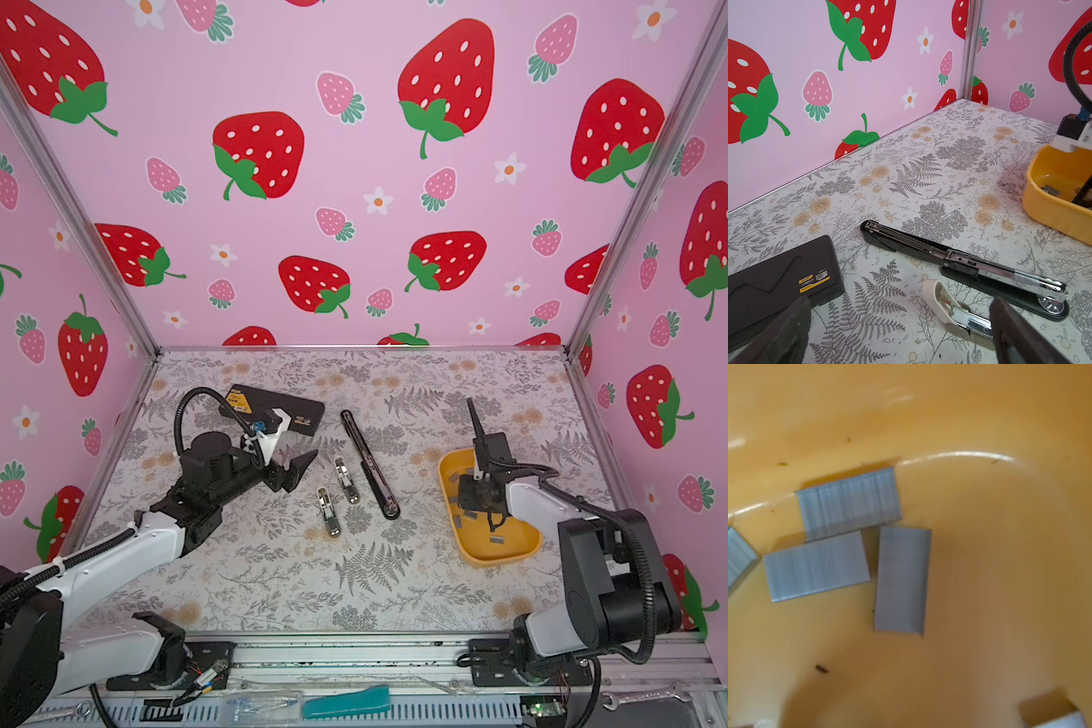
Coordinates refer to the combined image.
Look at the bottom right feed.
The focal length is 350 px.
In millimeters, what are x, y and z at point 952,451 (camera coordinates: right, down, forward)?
(10, -23, 96)

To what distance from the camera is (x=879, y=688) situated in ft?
0.31

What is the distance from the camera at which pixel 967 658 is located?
0.10m

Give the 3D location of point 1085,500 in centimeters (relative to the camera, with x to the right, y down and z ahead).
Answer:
(4.1, -1.0, 9.8)

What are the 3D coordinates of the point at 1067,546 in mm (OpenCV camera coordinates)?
(38, 0, 99)

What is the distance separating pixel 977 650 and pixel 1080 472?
0.157 ft

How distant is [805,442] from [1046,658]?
0.08 metres

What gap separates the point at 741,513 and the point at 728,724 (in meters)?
0.06

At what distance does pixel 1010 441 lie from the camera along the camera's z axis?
0.10m

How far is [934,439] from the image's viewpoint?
0.09m

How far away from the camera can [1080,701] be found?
0.330 ft

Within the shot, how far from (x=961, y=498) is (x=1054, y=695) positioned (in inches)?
2.10

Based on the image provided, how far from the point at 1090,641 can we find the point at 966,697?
0.109 feet

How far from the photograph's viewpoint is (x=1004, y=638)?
0.10 metres

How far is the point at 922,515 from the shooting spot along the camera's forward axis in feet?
0.32

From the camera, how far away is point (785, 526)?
93mm

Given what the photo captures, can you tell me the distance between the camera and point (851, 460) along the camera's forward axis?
0.09 meters
